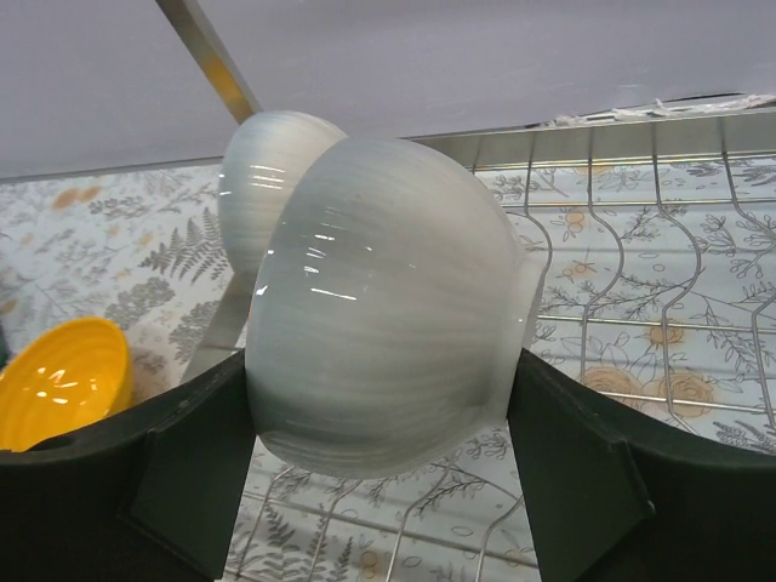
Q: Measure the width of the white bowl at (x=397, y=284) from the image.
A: It measures about 7.2 cm.
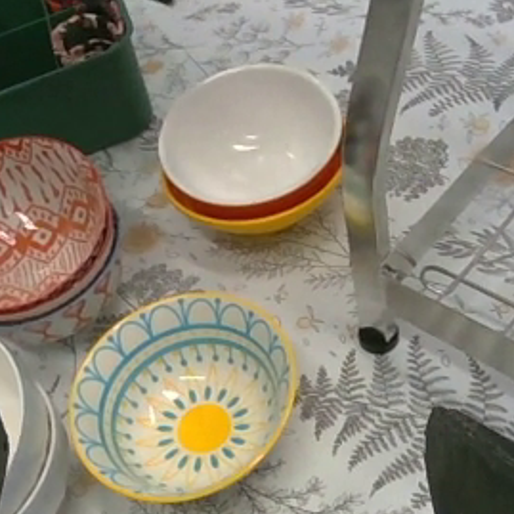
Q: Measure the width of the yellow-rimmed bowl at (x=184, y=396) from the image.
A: It measures about 12.0 cm.
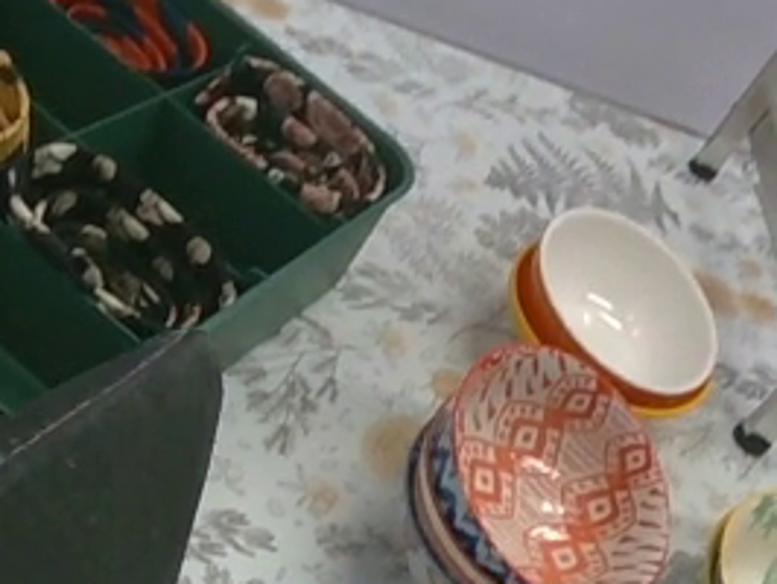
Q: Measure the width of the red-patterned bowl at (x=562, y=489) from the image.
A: It measures about 11.5 cm.
